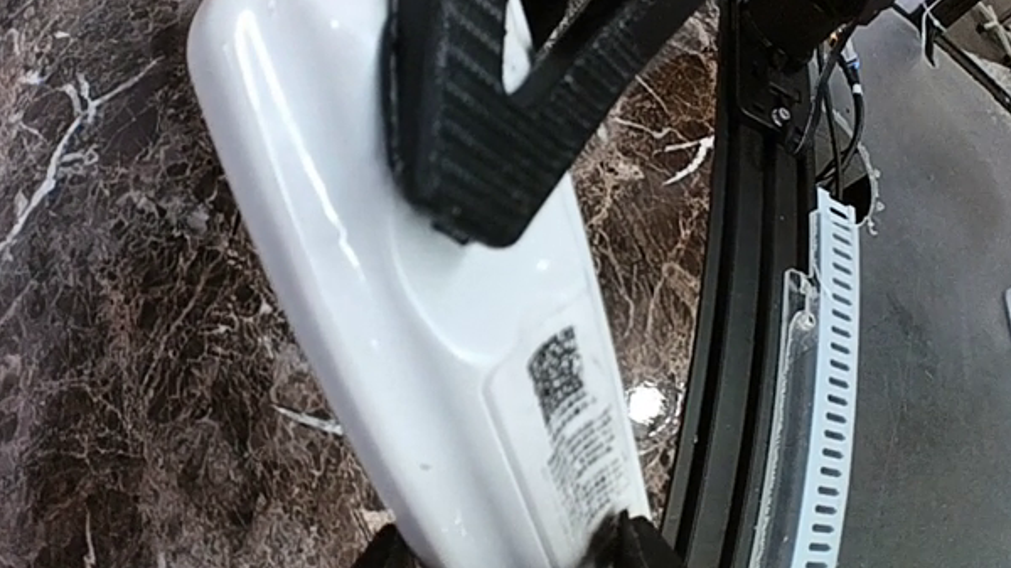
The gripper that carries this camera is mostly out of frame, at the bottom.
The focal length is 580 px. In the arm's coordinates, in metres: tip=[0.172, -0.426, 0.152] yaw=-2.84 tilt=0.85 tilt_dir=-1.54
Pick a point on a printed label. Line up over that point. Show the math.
Printed label: at (575, 423)
Spot straight below the gripper: (515, 545)
Offset right in the image ~ 0.002 m
Offset up in the image ~ 0.020 m
Image right, in the arm's axes = (cos(yaw), sin(yaw)) = (cos(-2.84), sin(-2.84)) = (-0.955, -0.297)
Image up, in the arm's axes = (-sin(yaw), cos(yaw)) = (0.297, -0.955)
Move = offset right * image right + offset up * image up = 0.002 * (-0.955, -0.297) + 0.020 * (0.297, -0.955) = (0.004, -0.020) m
New position = tip + move = (0.172, -0.426) + (0.004, -0.020) = (0.176, -0.446) m
Distance to move = sqrt(0.004**2 + (-0.020)**2) = 0.02040 m
Lined up to begin with (within 0.02 m)? 0.02040 >= 0.02, so no
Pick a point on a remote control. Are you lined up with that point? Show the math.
Remote control: at (400, 273)
Spot straight below the gripper: (515, 545)
Offset right in the image ~ -0.026 m
Offset up in the image ~ 0.035 m
Image right, in the arm's axes = (cos(yaw), sin(yaw)) = (cos(-2.84), sin(-2.84)) = (-0.955, -0.297)
Image up, in the arm's axes = (-sin(yaw), cos(yaw)) = (0.297, -0.955)
Move = offset right * image right + offset up * image up = -0.026 * (-0.955, -0.297) + 0.035 * (0.297, -0.955) = (0.035, -0.026) m
New position = tip + move = (0.172, -0.426) + (0.035, -0.026) = (0.207, -0.452) m
Distance to move = sqrt(0.035**2 + (-0.026)**2) = 0.044 m
Lined up (within 0.02 m)? 0.044 >= 0.02, so no
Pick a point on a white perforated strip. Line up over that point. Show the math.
White perforated strip: at (819, 390)
Spot straight below the gripper: (515, 545)
Offset right in the image ~ 0.229 m
Offset up in the image ~ 0.044 m
Image right, in the arm's axes = (cos(yaw), sin(yaw)) = (cos(-2.84), sin(-2.84)) = (-0.955, -0.297)
Image up, in the arm's axes = (-sin(yaw), cos(yaw)) = (0.297, -0.955)
Move = offset right * image right + offset up * image up = 0.229 * (-0.955, -0.297) + 0.044 * (0.297, -0.955) = (-0.206, -0.110) m
New position = tip + move = (0.172, -0.426) + (-0.206, -0.110) = (-0.034, -0.536) m
Distance to move = sqrt((-0.206)**2 + (-0.110)**2) = 0.234 m
Lined up to begin with (within 0.02 m)? 0.234 >= 0.02, so no
